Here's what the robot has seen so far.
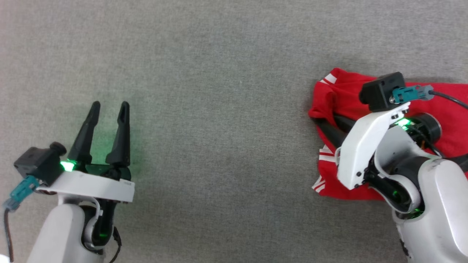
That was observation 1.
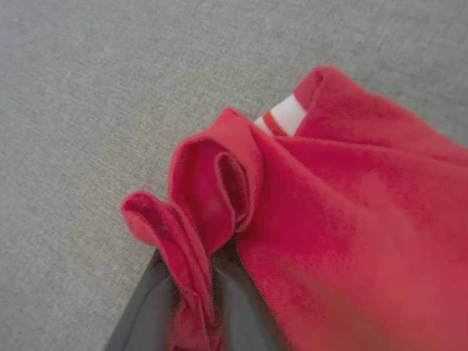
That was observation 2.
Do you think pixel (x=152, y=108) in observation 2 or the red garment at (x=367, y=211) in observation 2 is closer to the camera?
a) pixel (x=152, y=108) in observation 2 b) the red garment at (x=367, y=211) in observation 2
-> b
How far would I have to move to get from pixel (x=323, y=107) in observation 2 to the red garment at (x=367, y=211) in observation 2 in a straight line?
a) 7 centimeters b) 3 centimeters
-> b
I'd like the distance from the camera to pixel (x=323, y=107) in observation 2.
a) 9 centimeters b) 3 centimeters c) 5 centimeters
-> a
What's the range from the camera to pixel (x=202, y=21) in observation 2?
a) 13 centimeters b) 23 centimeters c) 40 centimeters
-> a
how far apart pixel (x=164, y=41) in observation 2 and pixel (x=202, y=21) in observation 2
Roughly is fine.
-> 2 centimeters
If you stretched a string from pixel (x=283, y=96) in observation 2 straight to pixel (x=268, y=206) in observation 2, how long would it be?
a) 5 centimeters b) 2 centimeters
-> a
